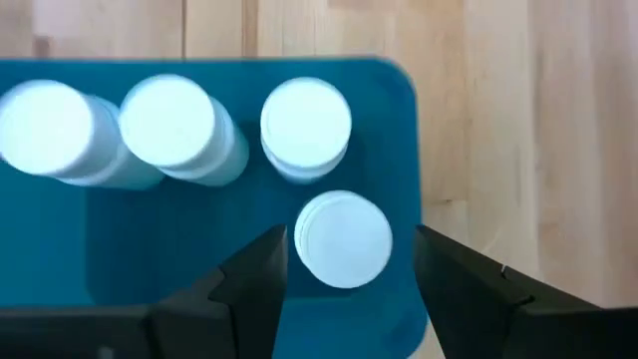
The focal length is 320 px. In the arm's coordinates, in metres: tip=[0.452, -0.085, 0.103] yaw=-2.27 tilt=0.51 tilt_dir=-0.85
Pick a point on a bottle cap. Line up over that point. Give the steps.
Bottle cap: at (344, 239)
Going straight down, the gripper lands at: (344, 238)
Gap right in the picture ≈ 0.001 m
Gap up in the picture ≈ -0.001 m
Picture right, in the arm's axes = (cos(yaw), sin(yaw)) = (cos(-2.27), sin(-2.27)) = (-0.644, -0.765)
Picture up, in the arm's axes = (-sin(yaw), cos(yaw)) = (0.765, -0.644)
Move = gap right * picture right + gap up * picture up = 0.001 * (-0.644, -0.765) + (-0.001) * (0.765, -0.644) = (-0.001, 0.000) m
Target = tip + move = (0.452, -0.085) + (-0.001, 0.000) = (0.451, -0.085) m
Length of the move = sqrt((-0.001)^2 + 0.000^2) = 0.001 m
Lined up already (within 0.02 m)? 0.001 < 0.02, so yes
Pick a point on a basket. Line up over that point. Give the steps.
Basket: at (60, 260)
Going straight down, the gripper lands at: (344, 238)
Gap right in the picture ≈ -0.153 m
Gap up in the picture ≈ -0.014 m
Picture right, in the arm's axes = (cos(yaw), sin(yaw)) = (cos(-2.27), sin(-2.27)) = (-0.644, -0.765)
Picture up, in the arm's axes = (-sin(yaw), cos(yaw)) = (0.765, -0.644)
Move = gap right * picture right + gap up * picture up = -0.153 * (-0.644, -0.765) + (-0.014) * (0.765, -0.644) = (0.088, 0.126) m
Target = tip + move = (0.452, -0.085) + (0.088, 0.126) = (0.540, 0.041) m
Length of the move = sqrt(0.088^2 + 0.126^2) = 0.154 m
Lined up already (within 0.02 m)? 0.154 >= 0.02, so no
